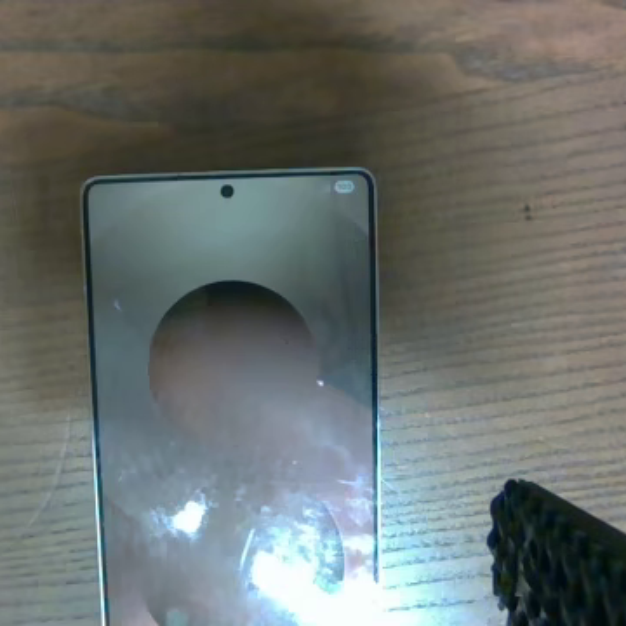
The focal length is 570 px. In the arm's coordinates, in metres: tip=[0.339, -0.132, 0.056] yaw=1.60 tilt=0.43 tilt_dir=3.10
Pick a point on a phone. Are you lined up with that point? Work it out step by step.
Phone: pixel (230, 253)
Where the gripper would land: (227, 437)
Error right in the image ≈ 0.000 m
Error up in the image ≈ 0.048 m
Image right, in the arm's axes = (cos(yaw), sin(yaw)) = (cos(1.60), sin(1.60)) = (-0.029, 1.000)
Image up, in the arm's axes = (-sin(yaw), cos(yaw)) = (-1.000, -0.029)
Move = error right * image right + error up * image up = 0.000 * (-0.029, 1.000) + 0.048 * (-1.000, -0.029) = (-0.048, -0.001) m
Goal = tip + move = (0.339, -0.132) + (-0.048, -0.001) = (0.291, -0.133) m
Length of the move = sqrt((-0.048)^2 + (-0.001)^2) = 0.048 m
Lined up (within 0.02 m)? 0.048 >= 0.02, so no
